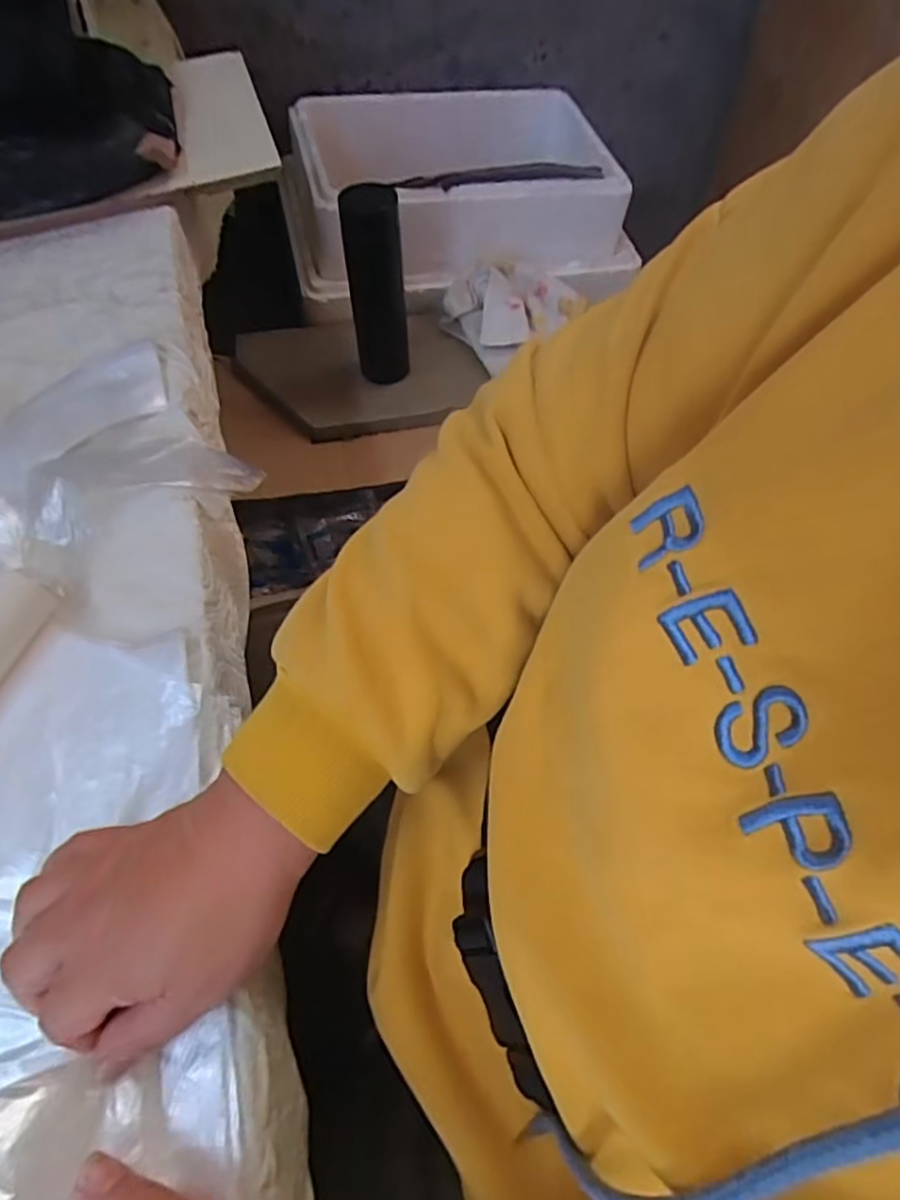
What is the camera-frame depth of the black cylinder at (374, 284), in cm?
76.2
